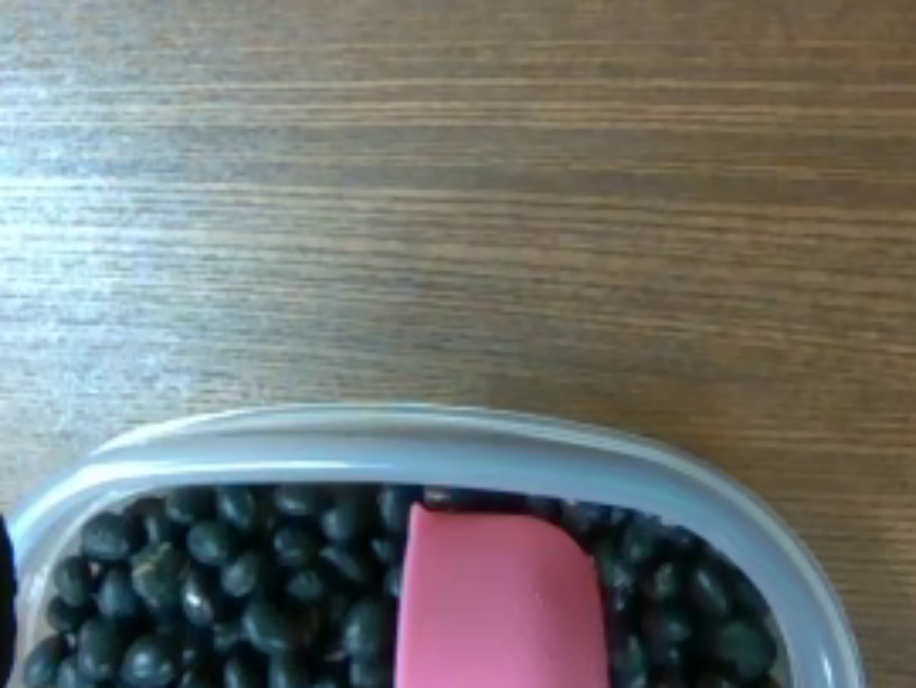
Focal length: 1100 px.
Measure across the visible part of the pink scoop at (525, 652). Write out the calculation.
True size ≈ 3.7 cm
Edges: (398, 652), (605, 652)
Apparent size = 605 - 398 = 207 px
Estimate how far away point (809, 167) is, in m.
0.25
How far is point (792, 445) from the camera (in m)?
0.24
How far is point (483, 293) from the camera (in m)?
0.26
